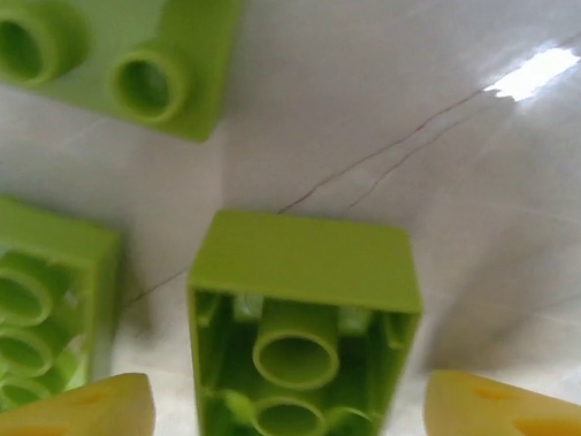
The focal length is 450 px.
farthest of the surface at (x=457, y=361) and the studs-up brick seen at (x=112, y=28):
the surface at (x=457, y=361)
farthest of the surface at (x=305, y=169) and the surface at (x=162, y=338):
the surface at (x=162, y=338)
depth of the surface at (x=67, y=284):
8 cm
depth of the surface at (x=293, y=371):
7 cm
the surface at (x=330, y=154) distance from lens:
7 cm
